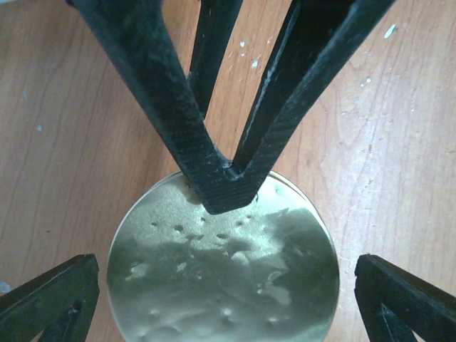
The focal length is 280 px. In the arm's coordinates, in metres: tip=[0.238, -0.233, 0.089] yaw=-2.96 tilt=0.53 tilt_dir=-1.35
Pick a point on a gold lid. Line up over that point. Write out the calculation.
Gold lid: pixel (228, 278)
Spot straight below the gripper: (227, 272)
Error right in the image ~ 0.001 m
Error up in the image ~ -0.002 m
Image right, in the arm's axes = (cos(yaw), sin(yaw)) = (cos(-2.96), sin(-2.96)) = (-0.984, -0.181)
Image up, in the arm's axes = (-sin(yaw), cos(yaw)) = (0.181, -0.984)
Move = error right * image right + error up * image up = 0.001 * (-0.984, -0.181) + (-0.002) * (0.181, -0.984) = (-0.001, 0.002) m
Goal = tip + move = (0.238, -0.233) + (-0.001, 0.002) = (0.237, -0.231) m
Length of the move = sqrt((-0.001)**2 + 0.002**2) = 0.002 m
Already lined up (within 0.02 m)? 0.002 < 0.02, so yes
